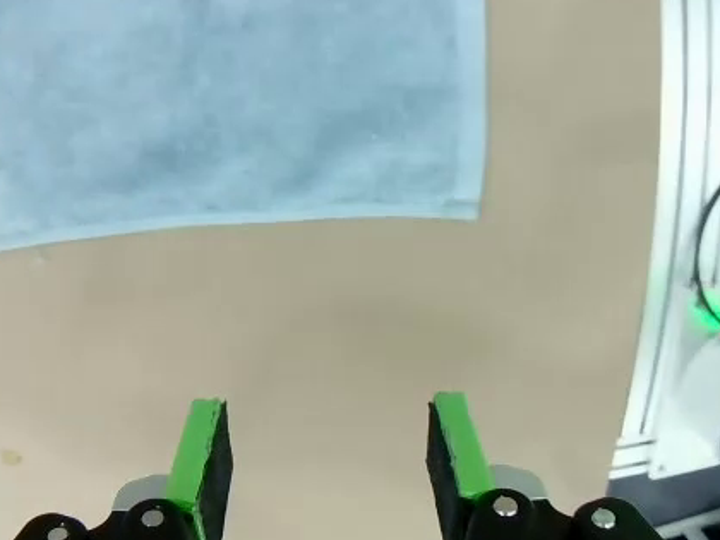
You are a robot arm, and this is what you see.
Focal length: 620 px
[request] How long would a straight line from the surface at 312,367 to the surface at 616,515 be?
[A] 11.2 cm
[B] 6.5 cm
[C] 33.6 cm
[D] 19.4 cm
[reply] [C] 33.6 cm
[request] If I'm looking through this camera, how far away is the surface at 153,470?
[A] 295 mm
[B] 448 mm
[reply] [B] 448 mm
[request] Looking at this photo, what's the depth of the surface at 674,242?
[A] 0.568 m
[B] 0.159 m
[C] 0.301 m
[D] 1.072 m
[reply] [A] 0.568 m
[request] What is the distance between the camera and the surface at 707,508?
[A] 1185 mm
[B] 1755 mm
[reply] [B] 1755 mm
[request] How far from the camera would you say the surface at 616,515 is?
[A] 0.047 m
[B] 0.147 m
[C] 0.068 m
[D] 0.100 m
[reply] [D] 0.100 m
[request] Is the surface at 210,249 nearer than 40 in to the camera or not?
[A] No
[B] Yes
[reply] [B] Yes
